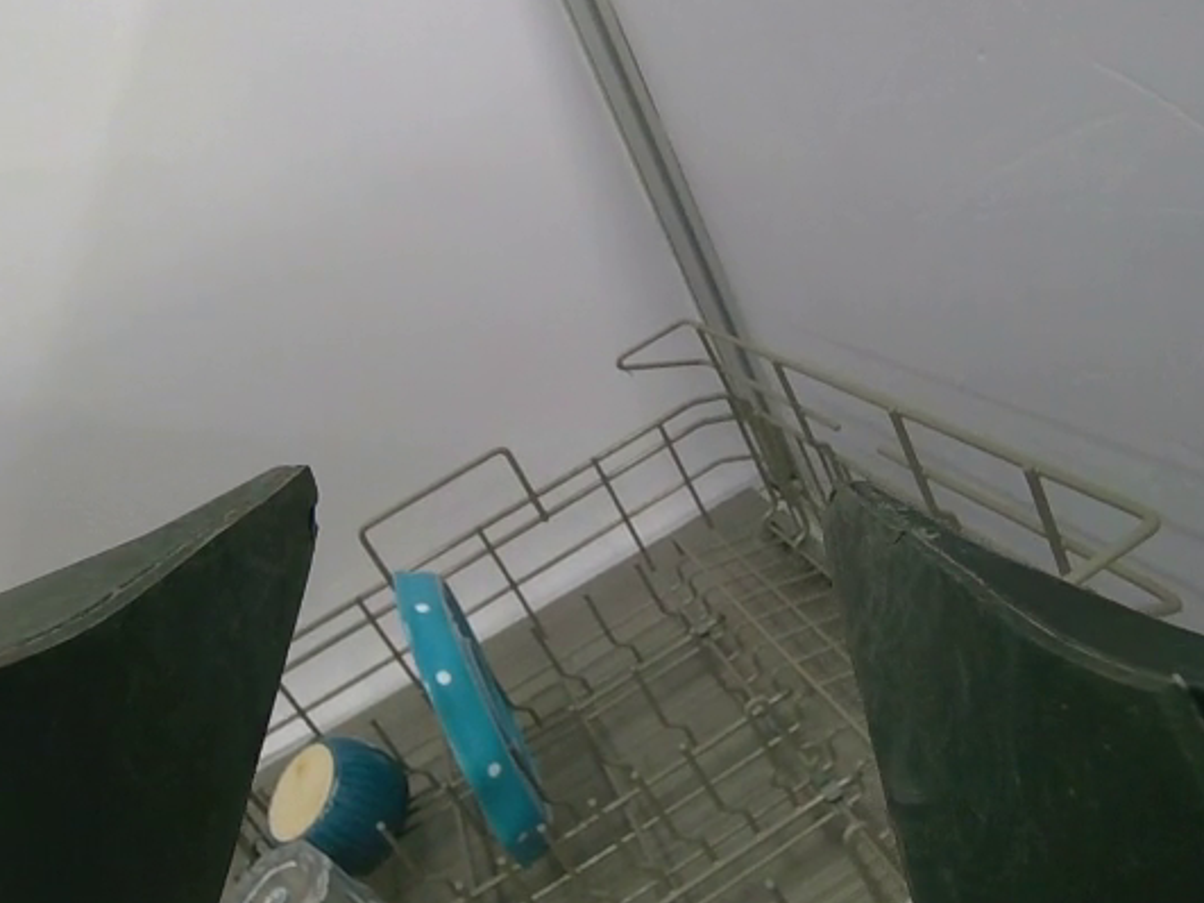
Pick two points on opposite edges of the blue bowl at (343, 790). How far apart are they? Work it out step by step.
Real size: about 9.1 cm
Opposite edges: (282, 772), (403, 829)
Size in pixels = sqrt((403 - 282)^2 + (829 - 772)^2) = 134 px
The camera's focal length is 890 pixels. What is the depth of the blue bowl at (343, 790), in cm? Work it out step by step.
Depth = focal length * real size / size in pixels = 890 * 9.1 / 134 = 60.4 cm
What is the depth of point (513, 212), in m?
0.786
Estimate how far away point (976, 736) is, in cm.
9.2
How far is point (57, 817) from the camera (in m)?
0.079
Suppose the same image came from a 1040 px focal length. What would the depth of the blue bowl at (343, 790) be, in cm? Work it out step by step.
Depth = focal length * real size / size in pixels = 1040 * 9.1 / 134 = 70.6 cm
